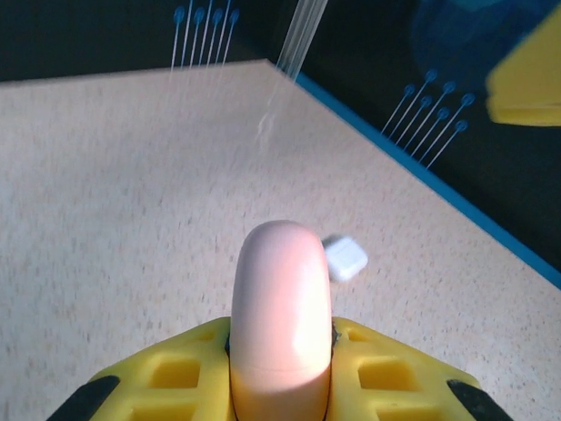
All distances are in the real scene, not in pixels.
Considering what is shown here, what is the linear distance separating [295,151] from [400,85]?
0.848 feet

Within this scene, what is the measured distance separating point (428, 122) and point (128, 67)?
50.4cm

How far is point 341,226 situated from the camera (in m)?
0.45

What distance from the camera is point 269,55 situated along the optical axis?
72.6 centimetres

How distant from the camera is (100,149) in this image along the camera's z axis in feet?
1.31

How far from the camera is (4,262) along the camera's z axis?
0.28 meters

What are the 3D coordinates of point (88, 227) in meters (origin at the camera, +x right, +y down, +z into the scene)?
(-0.179, 0.016, 0.327)

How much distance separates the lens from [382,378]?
0.232ft

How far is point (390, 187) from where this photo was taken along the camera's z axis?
552 mm

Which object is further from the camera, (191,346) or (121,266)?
(121,266)

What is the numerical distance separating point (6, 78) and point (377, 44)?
57.1 centimetres

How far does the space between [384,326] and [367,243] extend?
113mm

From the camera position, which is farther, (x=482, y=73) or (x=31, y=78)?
(x=482, y=73)

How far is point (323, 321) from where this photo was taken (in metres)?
0.07

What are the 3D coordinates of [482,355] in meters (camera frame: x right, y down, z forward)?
(0.218, 0.156, 0.382)

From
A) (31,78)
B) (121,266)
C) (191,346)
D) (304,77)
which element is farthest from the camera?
(304,77)

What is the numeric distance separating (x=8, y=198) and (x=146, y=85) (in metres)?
0.27

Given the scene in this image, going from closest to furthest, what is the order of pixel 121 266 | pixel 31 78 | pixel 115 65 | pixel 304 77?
1. pixel 121 266
2. pixel 31 78
3. pixel 115 65
4. pixel 304 77

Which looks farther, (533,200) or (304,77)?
(304,77)

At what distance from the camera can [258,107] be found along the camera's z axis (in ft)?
1.92

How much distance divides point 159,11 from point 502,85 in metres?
0.50

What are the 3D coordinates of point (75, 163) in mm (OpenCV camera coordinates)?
(-219, -51, 374)

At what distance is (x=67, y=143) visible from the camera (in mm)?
389
